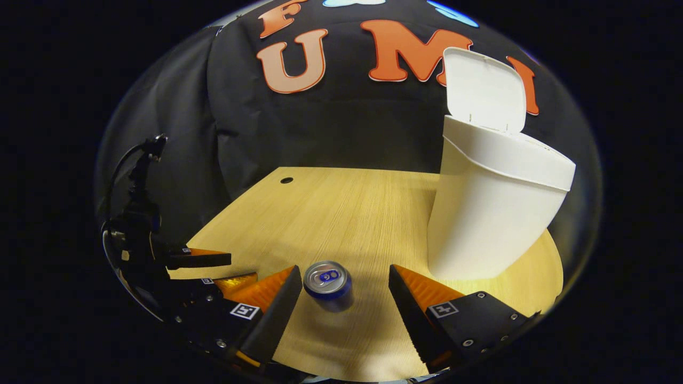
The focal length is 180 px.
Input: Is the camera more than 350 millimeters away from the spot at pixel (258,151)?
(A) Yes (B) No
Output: A
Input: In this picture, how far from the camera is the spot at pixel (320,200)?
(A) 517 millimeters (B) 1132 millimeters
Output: A
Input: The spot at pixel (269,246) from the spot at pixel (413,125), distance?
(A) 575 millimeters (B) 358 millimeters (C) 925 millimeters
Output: A
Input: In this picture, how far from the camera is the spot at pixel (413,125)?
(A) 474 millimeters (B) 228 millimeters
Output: A
